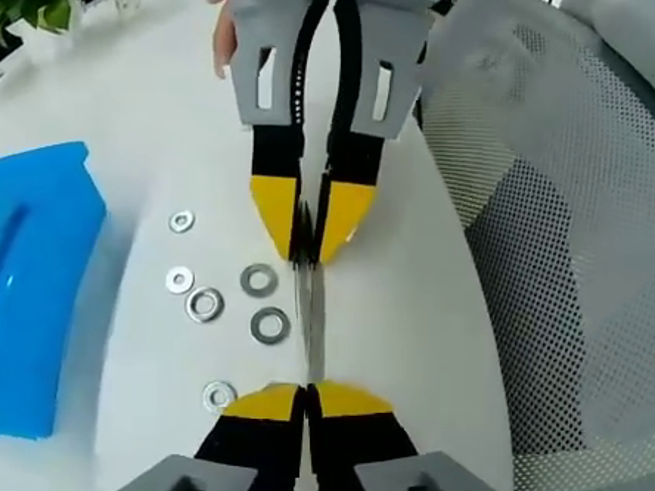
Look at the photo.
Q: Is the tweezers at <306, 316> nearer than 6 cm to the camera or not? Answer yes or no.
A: No
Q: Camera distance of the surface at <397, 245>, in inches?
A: The camera is 7.0 in from the surface at <397, 245>.
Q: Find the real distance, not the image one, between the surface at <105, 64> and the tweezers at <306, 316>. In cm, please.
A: About 45.9 cm apart.
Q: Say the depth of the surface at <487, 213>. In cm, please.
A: Approximately 21.8 cm.
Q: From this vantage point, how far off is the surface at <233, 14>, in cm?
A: Its depth is about 9.3 cm.
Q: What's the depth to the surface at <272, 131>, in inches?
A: Somewhere near 4.7 in.
